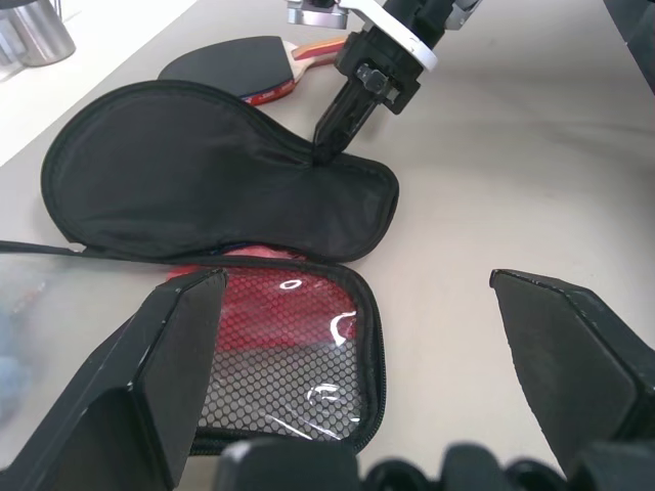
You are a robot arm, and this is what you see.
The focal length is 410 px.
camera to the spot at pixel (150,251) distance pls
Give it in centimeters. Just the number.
25.8

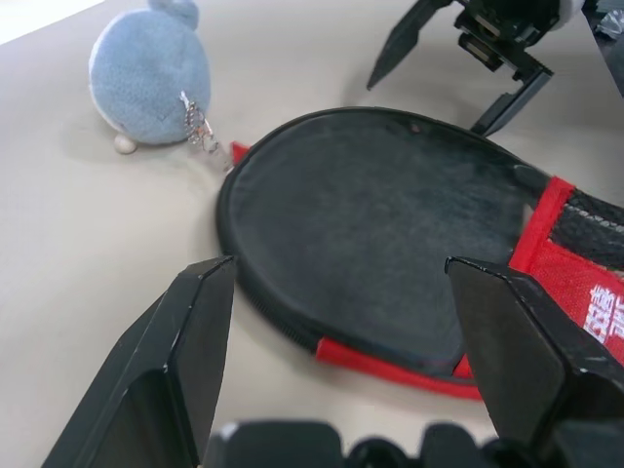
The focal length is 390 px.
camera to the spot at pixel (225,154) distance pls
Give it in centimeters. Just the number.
24.6

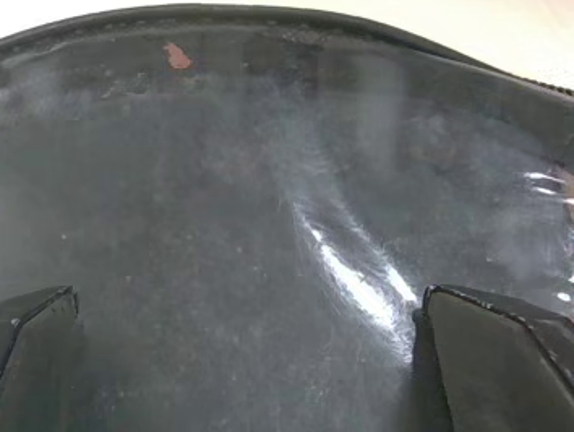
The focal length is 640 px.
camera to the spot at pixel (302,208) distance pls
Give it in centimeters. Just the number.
11.8

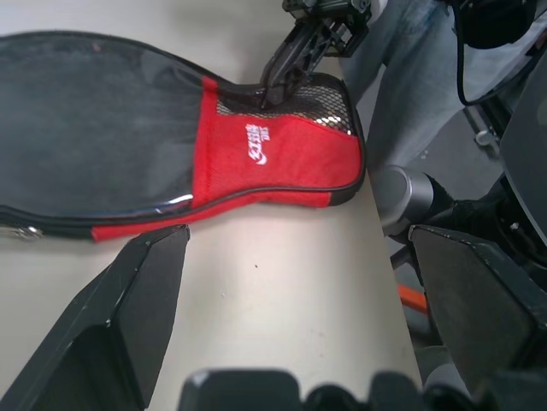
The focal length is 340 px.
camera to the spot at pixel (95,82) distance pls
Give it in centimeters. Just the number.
22.8

